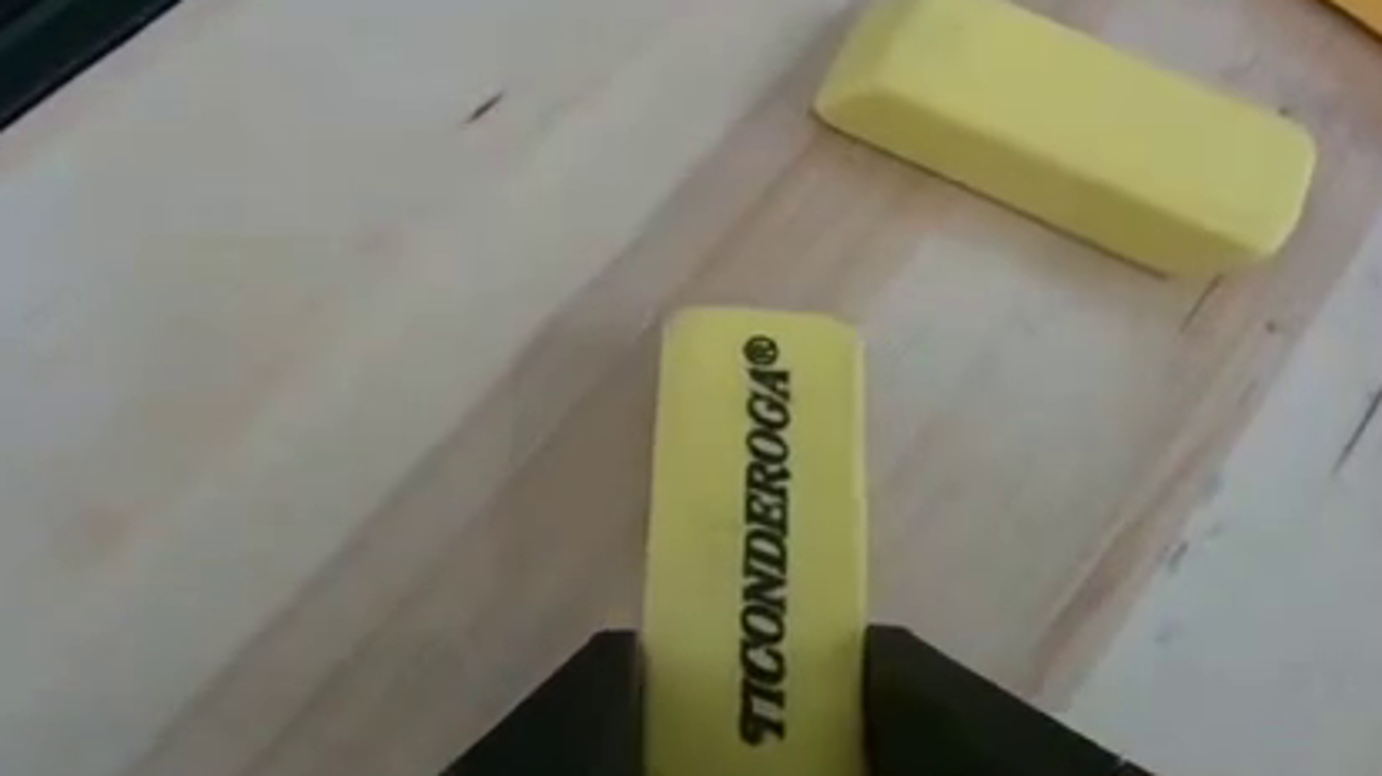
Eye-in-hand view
> What's the yellow eraser at <1156, 165>'s width in cm? No need to be exact. Format: JSON
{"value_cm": 2}
> longest dimension the yellow eraser at <1156, 165>
[cm] No need to be exact. Format: JSON
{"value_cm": 6}
